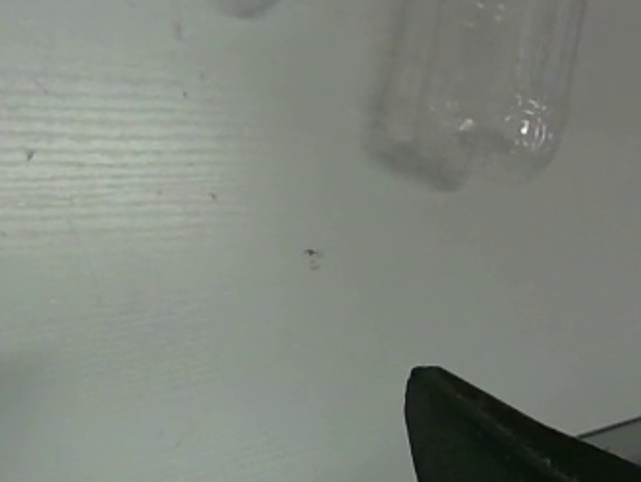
[request] pixel <563, 331> vs pixel <350, 142>, which is further away
[reply] pixel <563, 331>
[request] What is the depth value of pixel <325, 71>? I need it in metres.
[reply] 0.337
[request] What's the camera's distance to pixel <274, 327>? I need it in metres.
[reply] 0.322
[request] Going by depth from the camera, is pixel <500, 264> the nearer one relative to pixel <339, 414>? Return a boolean.
[reply] false
[request] Tell me the distance from the viewpoint to pixel <614, 278>. I need it in metres.
[reply] 0.456
[request] In the actual world, pixel <274, 327> is how far from pixel <563, 331>? I need it in metres.
[reply] 0.184
